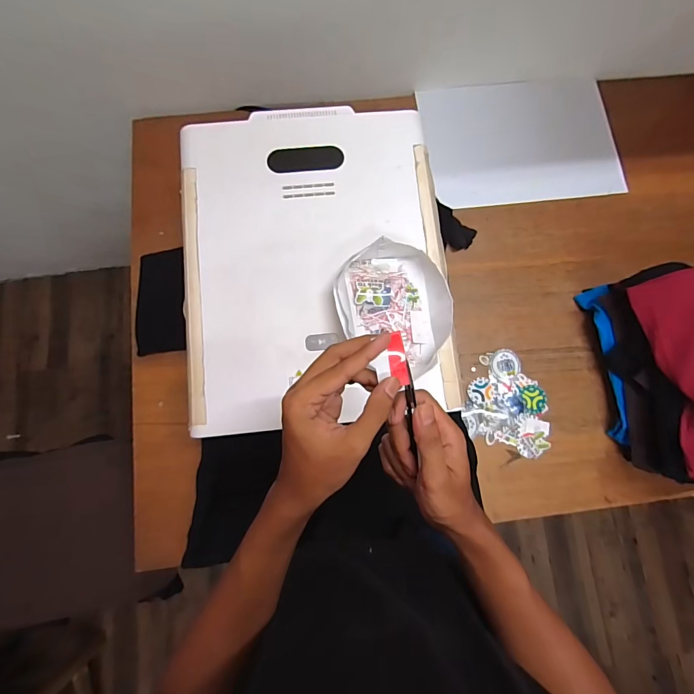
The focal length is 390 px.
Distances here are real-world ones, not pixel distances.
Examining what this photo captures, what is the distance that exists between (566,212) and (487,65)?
388 mm

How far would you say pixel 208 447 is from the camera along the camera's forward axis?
0.664m

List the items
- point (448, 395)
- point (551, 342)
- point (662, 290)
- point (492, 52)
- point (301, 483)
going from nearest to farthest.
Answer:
point (301, 483) → point (448, 395) → point (662, 290) → point (551, 342) → point (492, 52)

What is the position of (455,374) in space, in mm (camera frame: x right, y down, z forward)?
(162, 41, 575)

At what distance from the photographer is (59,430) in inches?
57.65

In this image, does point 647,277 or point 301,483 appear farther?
point 647,277

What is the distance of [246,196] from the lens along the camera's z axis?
61.4cm

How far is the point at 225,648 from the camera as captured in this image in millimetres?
321

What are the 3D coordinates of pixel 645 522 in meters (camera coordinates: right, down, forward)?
(1.104, 0.650, 1.426)

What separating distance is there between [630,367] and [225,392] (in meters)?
0.689

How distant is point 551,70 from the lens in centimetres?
86.8

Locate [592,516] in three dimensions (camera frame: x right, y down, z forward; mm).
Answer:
(913, 629, 1435)

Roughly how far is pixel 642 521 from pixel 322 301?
1.580 meters

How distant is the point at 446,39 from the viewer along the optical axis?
0.847 metres

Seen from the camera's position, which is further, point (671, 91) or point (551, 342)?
point (671, 91)

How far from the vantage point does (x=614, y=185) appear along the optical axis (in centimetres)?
83.2

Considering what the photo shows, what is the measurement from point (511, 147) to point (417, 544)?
91.2 cm

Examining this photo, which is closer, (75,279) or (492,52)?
(492,52)

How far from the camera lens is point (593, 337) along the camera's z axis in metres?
0.743

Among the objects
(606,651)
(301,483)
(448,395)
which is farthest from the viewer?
(606,651)

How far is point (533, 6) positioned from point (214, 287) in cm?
89.0

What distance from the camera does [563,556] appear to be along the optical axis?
140.3 centimetres

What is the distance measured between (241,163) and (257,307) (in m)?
0.238
